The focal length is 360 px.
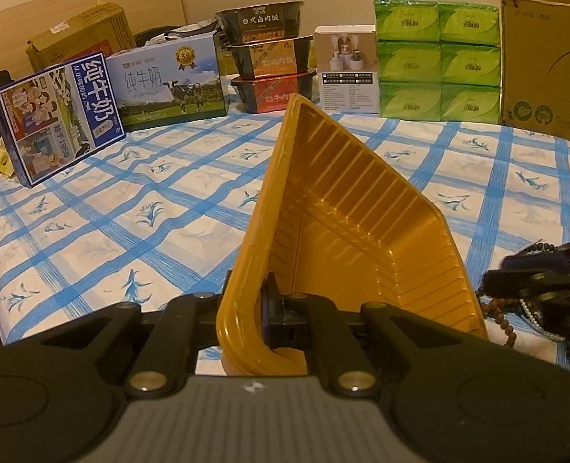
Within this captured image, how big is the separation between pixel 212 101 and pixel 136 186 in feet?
1.119

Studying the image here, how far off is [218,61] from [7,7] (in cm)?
112.4

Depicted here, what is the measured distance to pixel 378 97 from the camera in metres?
0.690

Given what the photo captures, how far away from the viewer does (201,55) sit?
72.1cm

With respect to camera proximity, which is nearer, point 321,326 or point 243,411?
point 243,411

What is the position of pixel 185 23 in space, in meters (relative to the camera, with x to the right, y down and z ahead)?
(-0.528, -1.122, 1.631)

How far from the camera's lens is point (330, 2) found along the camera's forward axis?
1206 millimetres

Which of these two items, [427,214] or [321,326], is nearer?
[321,326]

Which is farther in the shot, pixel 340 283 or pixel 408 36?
pixel 408 36

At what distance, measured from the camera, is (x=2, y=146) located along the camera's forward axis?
749 millimetres

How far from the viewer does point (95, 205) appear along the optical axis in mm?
507

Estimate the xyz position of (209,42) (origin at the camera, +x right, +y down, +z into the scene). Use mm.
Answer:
(-167, -426, 707)

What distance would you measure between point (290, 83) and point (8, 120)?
0.622 m

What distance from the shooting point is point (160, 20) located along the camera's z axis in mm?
1498

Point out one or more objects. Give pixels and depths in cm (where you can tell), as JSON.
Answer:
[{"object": "bedsheet", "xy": [119, 224], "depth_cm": 45.6}, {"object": "white box", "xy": [345, 69], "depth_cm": 68.2}, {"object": "yellow ribbed plastic tray", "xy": [338, 224], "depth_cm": 33.6}, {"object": "pearl strand", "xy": [533, 318]}, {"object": "brown bead strand", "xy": [501, 320]}]

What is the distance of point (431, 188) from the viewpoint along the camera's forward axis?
461 mm

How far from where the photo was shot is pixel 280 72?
74.9 cm

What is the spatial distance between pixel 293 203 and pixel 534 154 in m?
0.495
